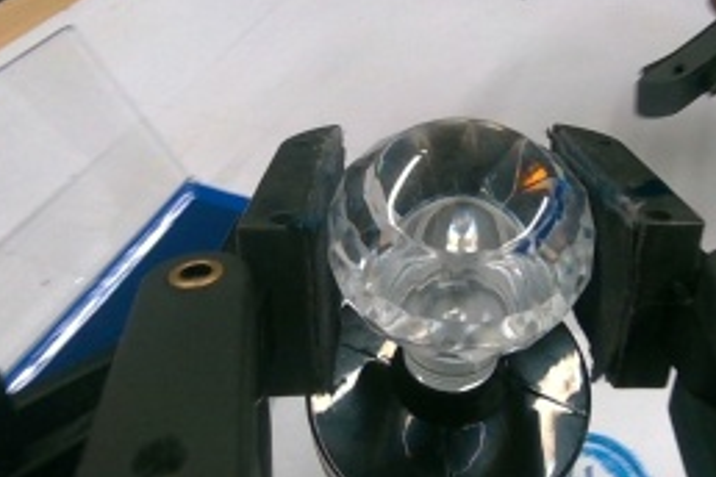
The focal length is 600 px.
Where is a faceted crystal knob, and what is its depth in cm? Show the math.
Position in the image: (462, 234)
Edge pixels: (377, 145), (542, 332)
Size in pixels = sqrt((542 - 377)**2 + (332 - 145)**2) = 249 px
Actual size ~ 4.0 cm
Depth = focal length * actual size / size in pixels = 600 * 4.0 / 249 = 9.6 cm
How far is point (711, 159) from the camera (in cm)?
31.2
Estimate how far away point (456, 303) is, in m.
0.084
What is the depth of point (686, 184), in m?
0.299
